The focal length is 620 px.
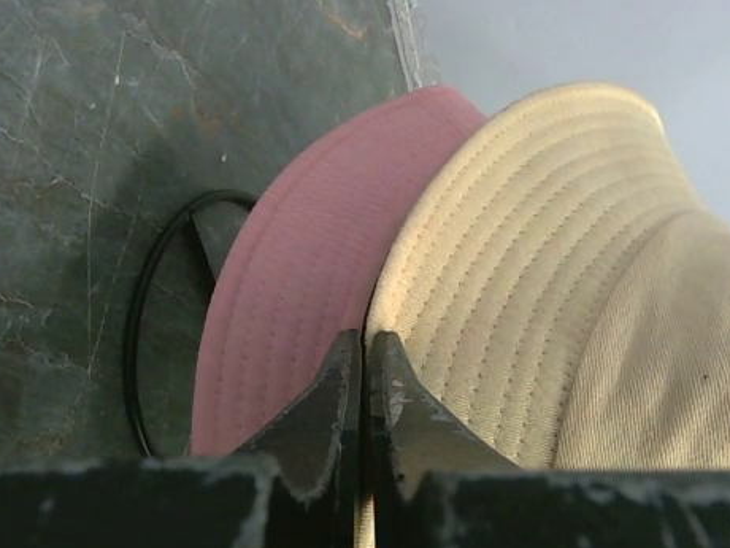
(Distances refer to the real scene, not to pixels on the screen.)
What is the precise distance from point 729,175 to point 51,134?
1.876 feet

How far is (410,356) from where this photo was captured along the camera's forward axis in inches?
5.81

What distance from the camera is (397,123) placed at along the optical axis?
19.6 centimetres

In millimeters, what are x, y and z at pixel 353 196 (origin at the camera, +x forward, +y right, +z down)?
(178, -3, -22)

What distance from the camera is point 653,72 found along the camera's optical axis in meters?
0.501

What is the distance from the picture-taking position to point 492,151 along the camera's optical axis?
0.541 feet

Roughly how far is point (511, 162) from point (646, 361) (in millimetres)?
62

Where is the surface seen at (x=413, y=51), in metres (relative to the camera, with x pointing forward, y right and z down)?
(0.533, 0.042, -0.193)

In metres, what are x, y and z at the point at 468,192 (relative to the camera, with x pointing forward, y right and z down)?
(0.160, 0.027, -0.021)

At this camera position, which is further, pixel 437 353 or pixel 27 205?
pixel 27 205

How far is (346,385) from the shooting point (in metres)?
0.108

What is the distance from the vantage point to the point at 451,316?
0.155 m

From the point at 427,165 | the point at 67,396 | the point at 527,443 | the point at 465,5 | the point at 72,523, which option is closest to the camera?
the point at 72,523

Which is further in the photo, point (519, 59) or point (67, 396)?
point (519, 59)

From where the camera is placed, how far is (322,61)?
39.0 cm

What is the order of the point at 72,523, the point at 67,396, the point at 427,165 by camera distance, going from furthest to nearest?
the point at 67,396
the point at 427,165
the point at 72,523

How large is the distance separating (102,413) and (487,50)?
1.410ft

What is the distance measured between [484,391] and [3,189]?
15.2 centimetres

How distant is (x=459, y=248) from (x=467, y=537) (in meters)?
0.130

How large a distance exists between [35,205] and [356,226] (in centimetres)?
10.6

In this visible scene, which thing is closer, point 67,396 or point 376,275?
point 376,275

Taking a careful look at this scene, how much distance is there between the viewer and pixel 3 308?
188 millimetres

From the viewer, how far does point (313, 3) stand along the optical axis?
37.4 cm
